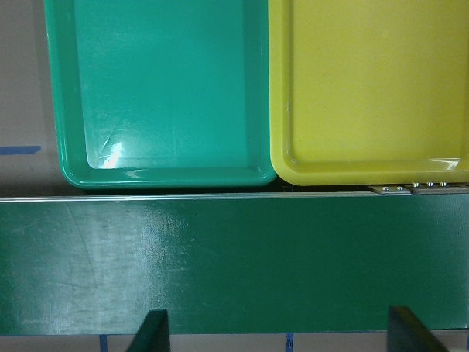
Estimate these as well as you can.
Operator: Does the right side of the frame lie nearer to the yellow tray at (382,84) than the left side does?
Robot: yes
Operator: If the picture stays fixed, which way must the frame move to put the yellow tray at (382,84) in the centre, right or left?
Robot: right
